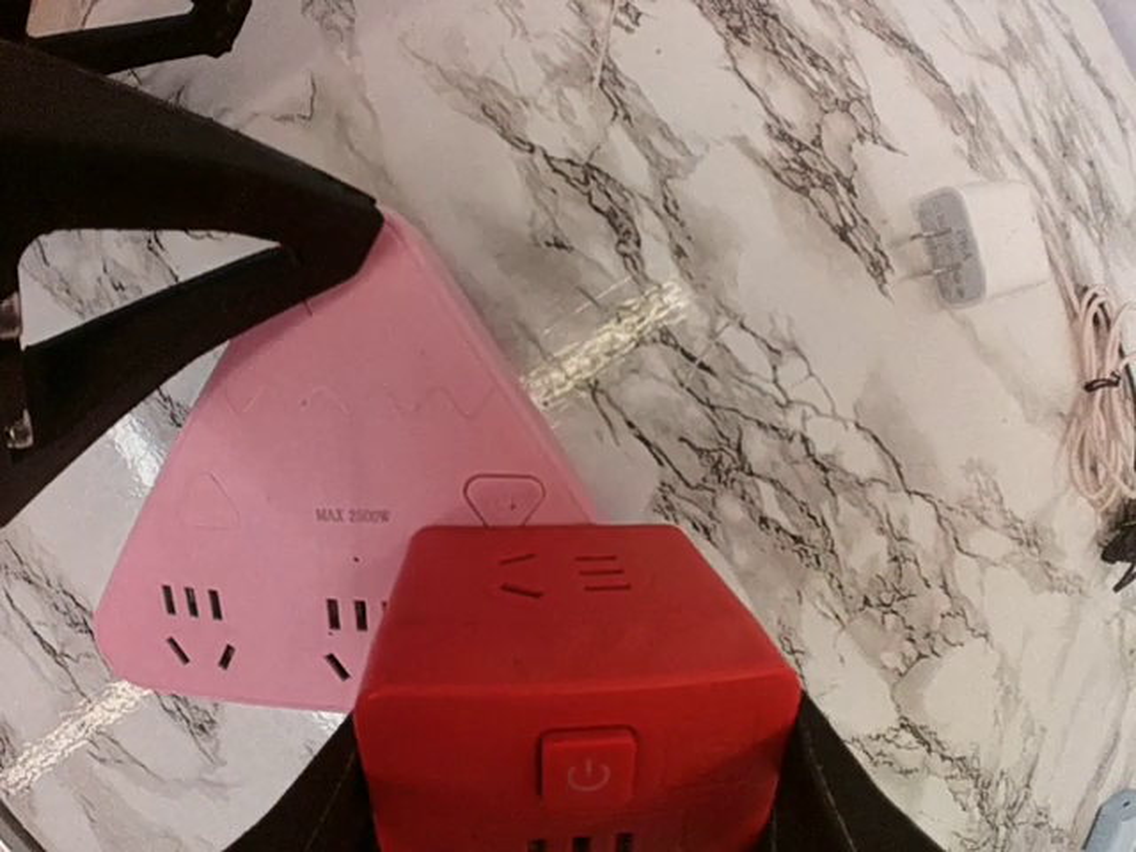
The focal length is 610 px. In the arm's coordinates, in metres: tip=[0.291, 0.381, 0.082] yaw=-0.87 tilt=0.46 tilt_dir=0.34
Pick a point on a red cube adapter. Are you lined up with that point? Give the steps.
Red cube adapter: pixel (574, 693)
Spot straight below the gripper: (560, 732)
Error right in the image: about -0.002 m
Error up in the image: about 0.020 m
Image right, in the arm's axes = (cos(yaw), sin(yaw)) = (cos(-0.87), sin(-0.87)) = (0.645, -0.764)
Image up, in the arm's axes = (-sin(yaw), cos(yaw)) = (0.764, 0.645)
Move = error right * image right + error up * image up = -0.002 * (0.645, -0.764) + 0.020 * (0.764, 0.645) = (0.014, 0.014) m
New position = tip + move = (0.291, 0.381) + (0.014, 0.014) = (0.305, 0.395) m
Distance to move = sqrt(0.014^2 + 0.014^2) = 0.01980 m
Lined up (within 0.02 m)? 0.01980 < 0.02, so yes
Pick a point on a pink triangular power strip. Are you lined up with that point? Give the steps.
Pink triangular power strip: pixel (368, 418)
Spot straight below the gripper: (560, 732)
Error right in the image: about -0.032 m
Error up in the image: about 0.052 m
Image right, in the arm's axes = (cos(yaw), sin(yaw)) = (cos(-0.87), sin(-0.87)) = (0.645, -0.764)
Image up, in the arm's axes = (-sin(yaw), cos(yaw)) = (0.764, 0.645)
Move = error right * image right + error up * image up = -0.032 * (0.645, -0.764) + 0.052 * (0.764, 0.645) = (0.019, 0.058) m
New position = tip + move = (0.291, 0.381) + (0.019, 0.058) = (0.310, 0.439) m
Distance to move = sqrt(0.019^2 + 0.058^2) = 0.061 m
Lined up (within 0.02 m)? 0.061 >= 0.02, so no
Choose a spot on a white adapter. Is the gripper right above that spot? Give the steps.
White adapter: pixel (980, 229)
Spot straight below the gripper: (560, 732)
Error right in the image: about 0.154 m
Error up in the image: about 0.112 m
Image right, in the arm's axes = (cos(yaw), sin(yaw)) = (cos(-0.87), sin(-0.87)) = (0.645, -0.764)
Image up, in the arm's axes = (-sin(yaw), cos(yaw)) = (0.764, 0.645)
Move = error right * image right + error up * image up = 0.154 * (0.645, -0.764) + 0.112 * (0.764, 0.645) = (0.185, -0.045) m
New position = tip + move = (0.291, 0.381) + (0.185, -0.045) = (0.476, 0.336) m
Distance to move = sqrt(0.185^2 + (-0.045)^2) = 0.190 m
Lined up (within 0.02 m)? 0.190 >= 0.02, so no
